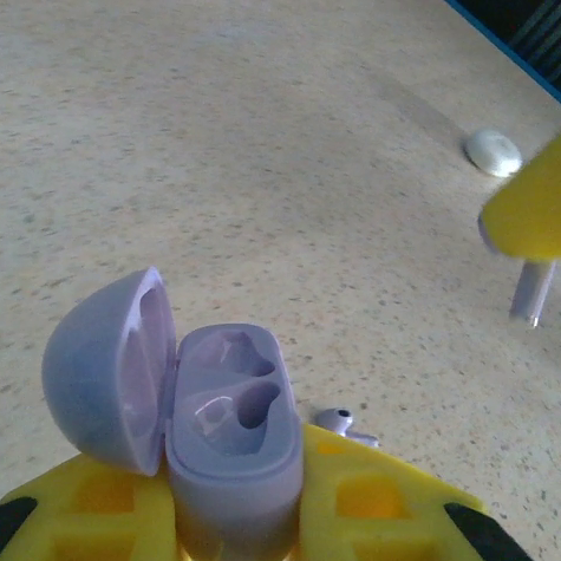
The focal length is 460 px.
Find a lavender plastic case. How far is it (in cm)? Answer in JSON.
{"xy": [213, 404], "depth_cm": 7.5}
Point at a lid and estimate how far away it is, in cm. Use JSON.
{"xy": [108, 371], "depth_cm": 5.8}
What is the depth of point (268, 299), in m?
0.250
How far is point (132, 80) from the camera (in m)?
0.310
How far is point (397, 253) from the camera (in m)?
0.308
